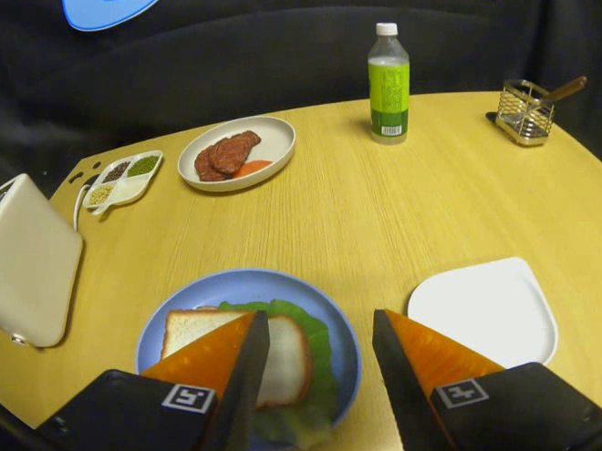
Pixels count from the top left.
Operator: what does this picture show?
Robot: a gripper over a wooden table laid out with sandwich ingredients, dishes and a bottle.
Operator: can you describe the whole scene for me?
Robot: a light wooden table is set with a blue plate holding bread and leafy greens, with a gripper's two fingers reaching in over the front. around it are a bowl with browned meat, a divided dish of seasonings, an empty white plate, a bottle with a green label and a small wire basket. a cream-colored appliance sits at the left edge, and there's dark fabric behind the table.
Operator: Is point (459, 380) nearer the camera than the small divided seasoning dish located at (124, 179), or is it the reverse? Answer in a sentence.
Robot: Point (459, 380) is closest.
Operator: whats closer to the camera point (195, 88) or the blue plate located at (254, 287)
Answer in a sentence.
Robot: The blue plate located at (254, 287) sits closer.
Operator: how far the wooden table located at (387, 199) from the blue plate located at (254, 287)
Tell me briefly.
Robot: ~20.0 centimeters
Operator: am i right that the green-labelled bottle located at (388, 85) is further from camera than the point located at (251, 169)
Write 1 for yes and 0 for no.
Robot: 0
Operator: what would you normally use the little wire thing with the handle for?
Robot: it's a small basket normally used for frying or serving food like fries.
